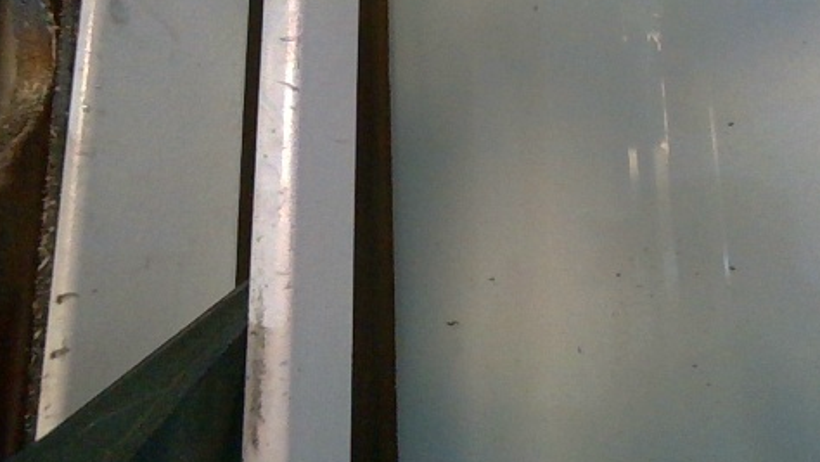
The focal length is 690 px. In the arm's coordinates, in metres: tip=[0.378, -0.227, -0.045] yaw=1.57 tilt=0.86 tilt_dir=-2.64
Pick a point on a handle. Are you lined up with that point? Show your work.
Handle: at (307, 141)
Going straight down, the gripper lands at: (740, 295)
Gap right in the image ≈ -0.021 m
Gap up in the image ≈ 0.018 m
Image right, in the arm's axes = (cos(yaw), sin(yaw)) = (cos(1.57), sin(1.57)) = (0.001, 1.000)
Image up, in the arm's axes = (-sin(yaw), cos(yaw)) = (-1.000, 0.001)
Move = gap right * image right + gap up * image up = -0.021 * (0.001, 1.000) + 0.018 * (-1.000, 0.001) = (-0.018, -0.021) m
Target = tip + move = (0.378, -0.227) + (-0.018, -0.021) = (0.360, -0.248) m
Length of the move = sqrt((-0.018)^2 + (-0.021)^2) = 0.028 m
Lined up (within 0.02 m)? 0.028 >= 0.02, so no
